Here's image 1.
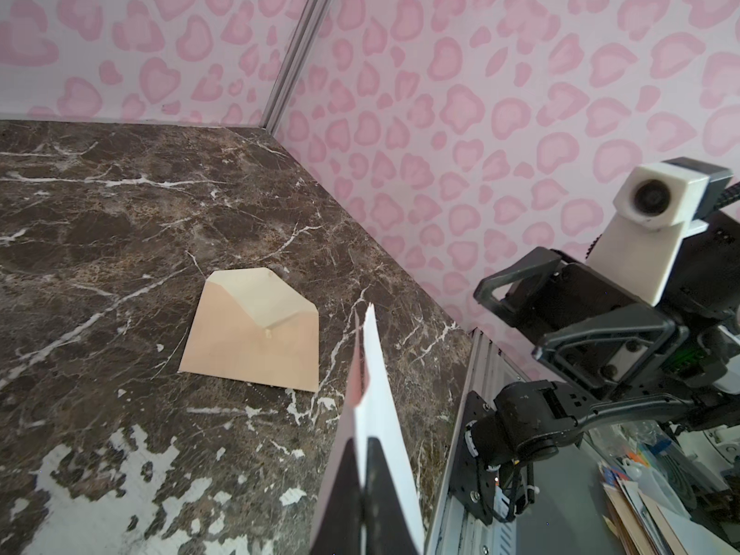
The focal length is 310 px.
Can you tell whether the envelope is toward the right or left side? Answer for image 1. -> Left.
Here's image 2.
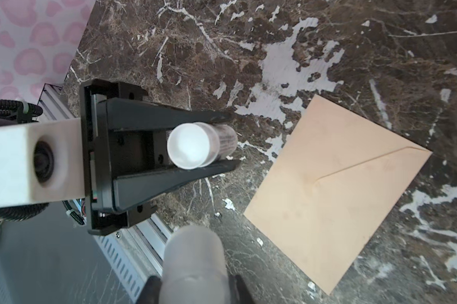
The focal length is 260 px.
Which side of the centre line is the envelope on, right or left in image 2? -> Right.
